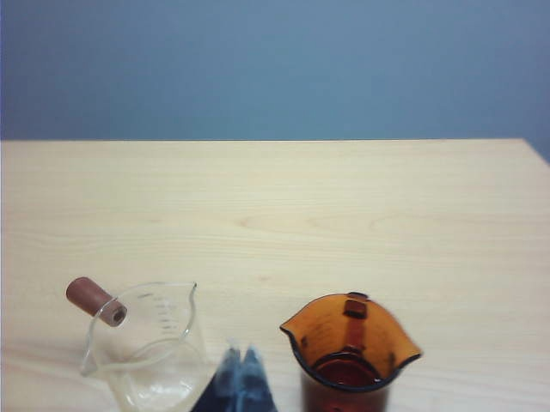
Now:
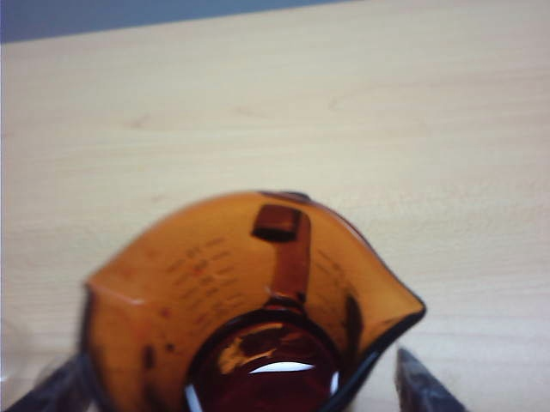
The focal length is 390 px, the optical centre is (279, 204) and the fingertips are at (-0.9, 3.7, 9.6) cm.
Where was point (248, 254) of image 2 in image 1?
[338, 322]
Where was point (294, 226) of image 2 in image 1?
[363, 311]
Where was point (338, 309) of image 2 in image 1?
[383, 353]
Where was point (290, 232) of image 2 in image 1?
[362, 314]
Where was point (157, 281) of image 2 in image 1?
[304, 330]
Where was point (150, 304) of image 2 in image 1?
[302, 339]
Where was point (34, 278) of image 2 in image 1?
[201, 321]
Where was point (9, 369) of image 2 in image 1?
[195, 373]
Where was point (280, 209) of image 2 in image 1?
[356, 302]
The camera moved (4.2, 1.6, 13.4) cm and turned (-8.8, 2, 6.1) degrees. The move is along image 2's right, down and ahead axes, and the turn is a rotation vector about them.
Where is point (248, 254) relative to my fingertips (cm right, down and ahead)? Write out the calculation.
Match in image 1: (338, 322)
Lens distortion: small
With the camera's turn undone = (338, 322) rotated by (8.8, -2, -6.1) degrees = (331, 253)
Parallax in x = 331 - 248 = 83 px
Pixels from centre = 331 - 279 = 52 px
Depth = (focal length * move right - pixels from centre * move ahead) / parallax = (390 * 4.2 - 52 * 13.4) / 83 = (1638 - 696.8) / 83 = 941.2 / 83 = 11.3 cm
Right of the camera = (x - centre x) * depth / focal length = (248 - 279) * 11.3 / 390 = -0.9 cm
Down from the camera = (y - centre y) * depth / focal length = (254 - 204) * 11.3 / 390 = 1.4 cm
Offset = (right, down, depth) - fingertips = (-0.9, 1.4, 11.3) - (-0.9, 3.7, 9.6) = (0.0, -2.3, 1.7) cm
If I closed now, would that point be between the fingertips? no
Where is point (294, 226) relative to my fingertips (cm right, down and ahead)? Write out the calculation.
Match in image 1: (363, 311)
Lens distortion: small
With the camera's turn undone = (363, 311) rotated by (8.8, -2, -6.1) degrees = (354, 240)
Parallax in x = 354 - 294 = 60 px
Pixels from centre = 354 - 279 = 75 px
Depth = (focal length * move right - pixels from centre * move ahead) / parallax = (390 * 4.2 - 75 * 13.4) / 60 = (1638 - 1005) / 60 = 633 / 60 = 10.6 cm
Right of the camera = (x - centre x) * depth / focal length = (294 - 279) * 10.6 / 390 = 0.4 cm
Down from the camera = (y - centre y) * depth / focal length = (226 - 204) * 10.6 / 390 = 0.6 cm
Offset = (right, down, depth) - fingertips = (0.4, 0.6, 10.6) - (-0.9, 3.7, 9.6) = (1.3, -3.1, 1.0) cm
If I closed now, would that point be between the fingertips? no
